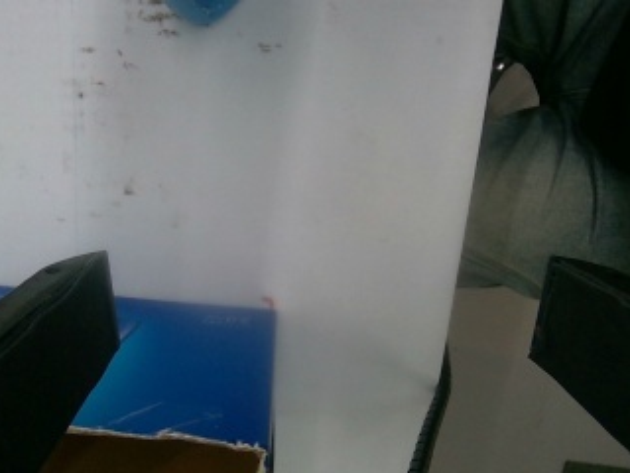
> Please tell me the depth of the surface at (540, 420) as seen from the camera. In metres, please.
about 1.161 metres
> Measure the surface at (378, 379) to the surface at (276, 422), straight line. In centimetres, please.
about 9.4 centimetres
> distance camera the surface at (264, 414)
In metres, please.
about 0.204 metres
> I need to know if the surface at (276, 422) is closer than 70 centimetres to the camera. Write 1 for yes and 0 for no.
1
